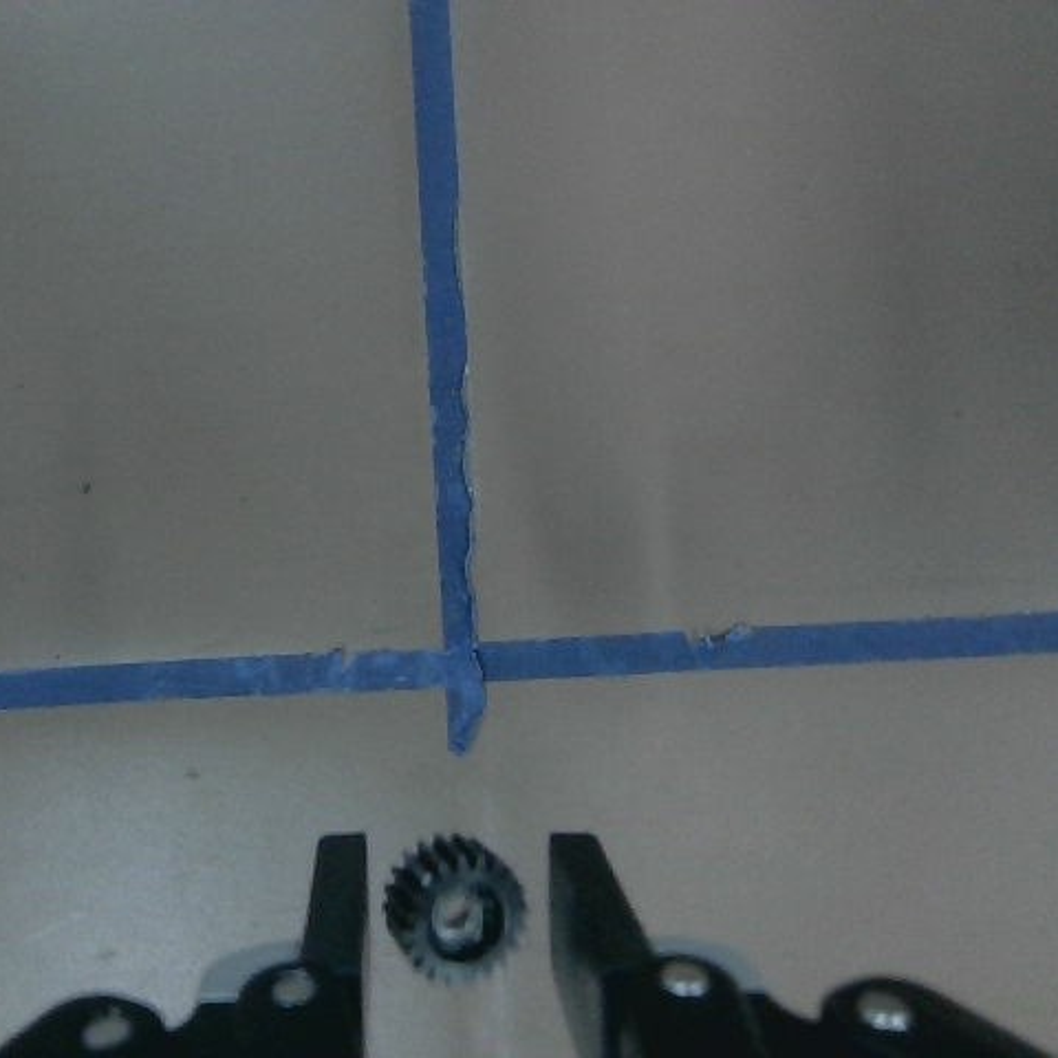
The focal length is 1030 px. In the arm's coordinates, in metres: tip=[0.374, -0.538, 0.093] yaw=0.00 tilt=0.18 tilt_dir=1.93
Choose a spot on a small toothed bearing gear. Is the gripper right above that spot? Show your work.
Small toothed bearing gear: at (457, 907)
Spot straight below the gripper: (456, 898)
Error right in the picture ~ 0.000 m
Error up in the picture ~ 0.000 m
Picture right, in the arm's axes = (cos(yaw), sin(yaw)) = (cos(0.00), sin(0.00)) = (1.000, 0.000)
Picture up, in the arm's axes = (-sin(yaw), cos(yaw)) = (0.000, 1.000)
Move = error right * picture right + error up * picture up = 0.000 * (1.000, 0.000) + 0.000 * (0.000, 1.000) = (0.000, 0.000) m
Goal = tip + move = (0.374, -0.538) + (0.000, 0.000) = (0.374, -0.538) m
Distance to move = sqrt(0.000**2 + 0.000**2) = 0.000 m
Lined up (within 0.02 m)? 0.000 < 0.02, so yes
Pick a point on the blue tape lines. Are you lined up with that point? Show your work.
Blue tape lines: at (435, 329)
Spot straight below the gripper: (456, 898)
Error right in the picture ~ -0.002 m
Error up in the picture ~ 0.112 m
Picture right, in the arm's axes = (cos(yaw), sin(yaw)) = (cos(0.00), sin(0.00)) = (1.000, 0.000)
Picture up, in the arm's axes = (-sin(yaw), cos(yaw)) = (0.000, 1.000)
Move = error right * picture right + error up * picture up = -0.002 * (1.000, 0.000) + 0.112 * (0.000, 1.000) = (-0.002, 0.112) m
Goal = tip + move = (0.374, -0.538) + (-0.002, 0.112) = (0.372, -0.426) m
Distance to move = sqrt((-0.002)**2 + 0.112**2) = 0.112 m
Lined up (within 0.02 m)? 0.112 >= 0.02, so no
